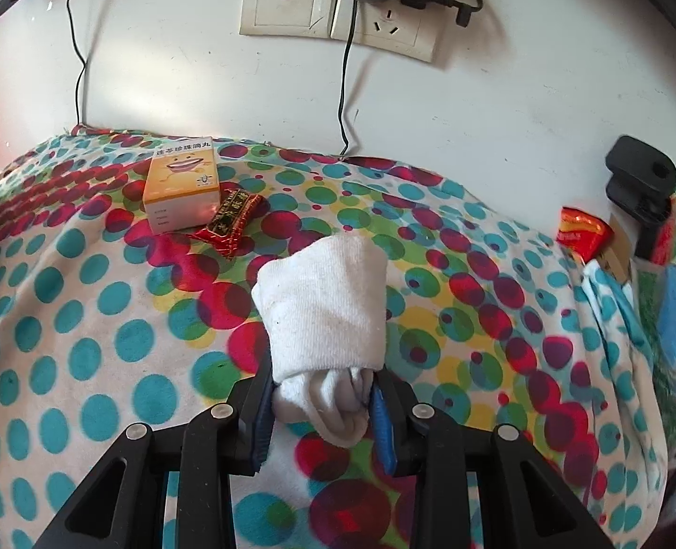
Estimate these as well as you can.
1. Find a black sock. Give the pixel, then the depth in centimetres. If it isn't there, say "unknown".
unknown
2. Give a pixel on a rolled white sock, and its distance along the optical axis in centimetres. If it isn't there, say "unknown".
(323, 311), 9.4 cm
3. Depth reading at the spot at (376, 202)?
Close to 22.5 cm.
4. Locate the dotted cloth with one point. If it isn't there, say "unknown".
(86, 339)
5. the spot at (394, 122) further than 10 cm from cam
yes
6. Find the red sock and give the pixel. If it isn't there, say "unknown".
unknown
